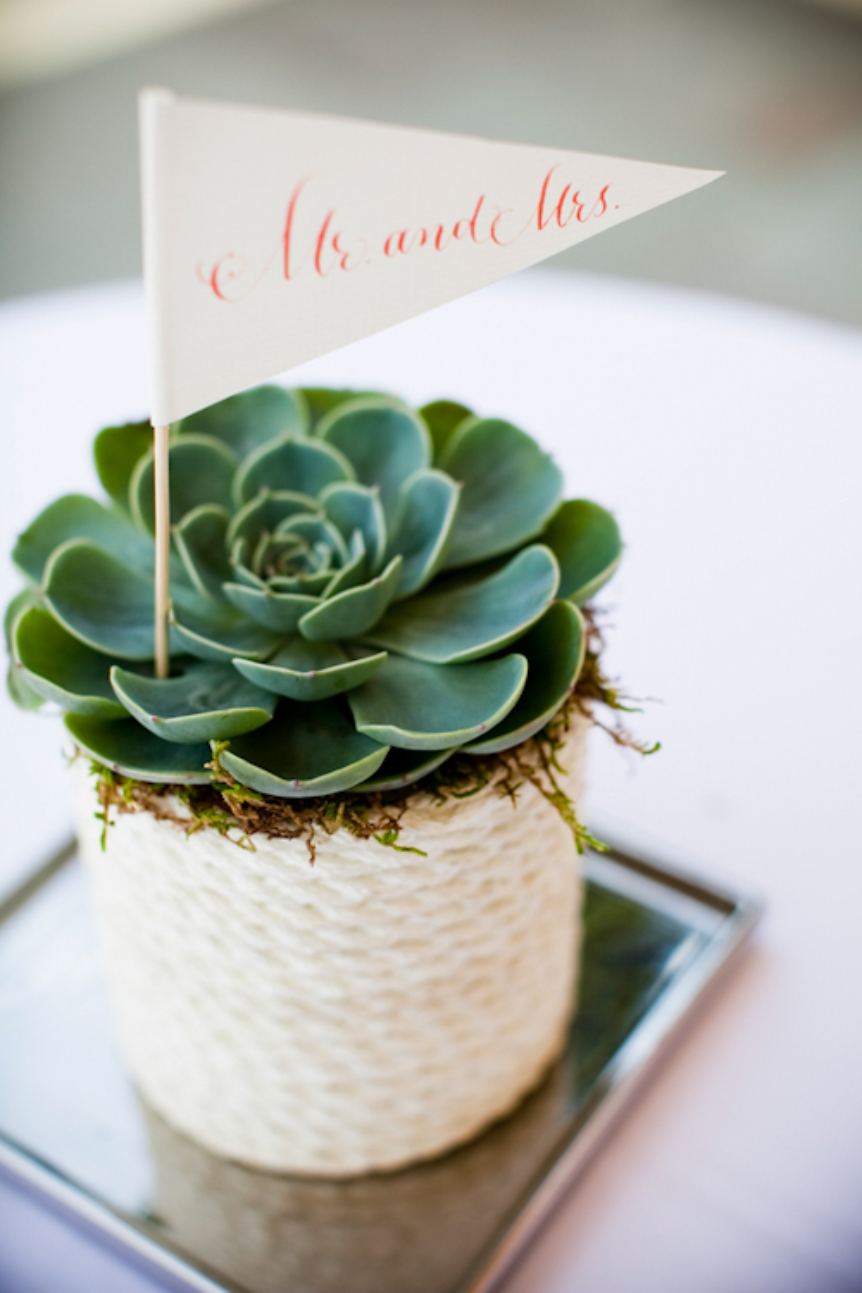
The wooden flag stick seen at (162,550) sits 37.1 centimeters from the camera.
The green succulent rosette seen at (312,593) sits 39.6 centimeters from the camera.
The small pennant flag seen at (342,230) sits 33.8 centimeters from the camera.
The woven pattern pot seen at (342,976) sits 40.0 centimeters from the camera.
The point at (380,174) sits 33.7 centimeters from the camera.
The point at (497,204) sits 35.3 centimeters from the camera.
